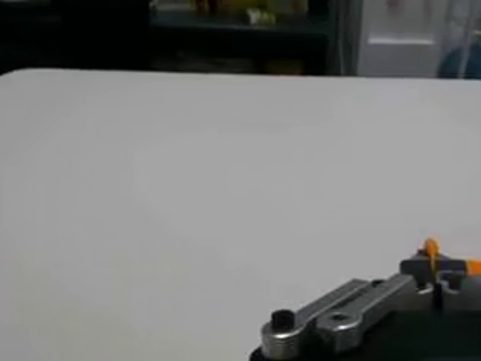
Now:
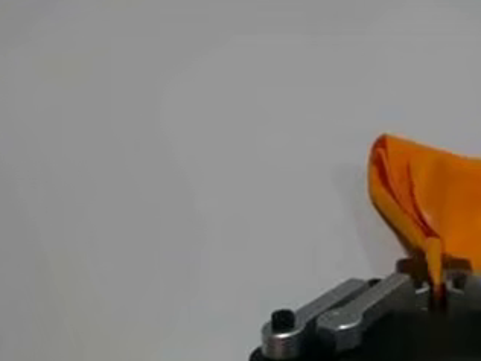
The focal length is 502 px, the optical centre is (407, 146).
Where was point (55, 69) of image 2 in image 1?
[19, 357]
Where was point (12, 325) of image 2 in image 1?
out of view
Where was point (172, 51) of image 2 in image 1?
[147, 297]
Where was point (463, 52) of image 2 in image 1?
[449, 229]
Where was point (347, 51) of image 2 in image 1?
[331, 254]
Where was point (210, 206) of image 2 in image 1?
out of view
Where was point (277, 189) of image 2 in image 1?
out of view
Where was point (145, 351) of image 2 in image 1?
out of view
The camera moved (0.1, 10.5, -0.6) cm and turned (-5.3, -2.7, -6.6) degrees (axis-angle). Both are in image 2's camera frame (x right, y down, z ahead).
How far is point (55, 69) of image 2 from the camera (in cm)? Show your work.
In image 1: (19, 357)
Lens distortion: too large to triangulate
Estimated depth ≈ 28.1 cm
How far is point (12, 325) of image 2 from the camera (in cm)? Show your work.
In image 1: out of view, so can't triangulate
Estimated depth ≈ 17.0 cm
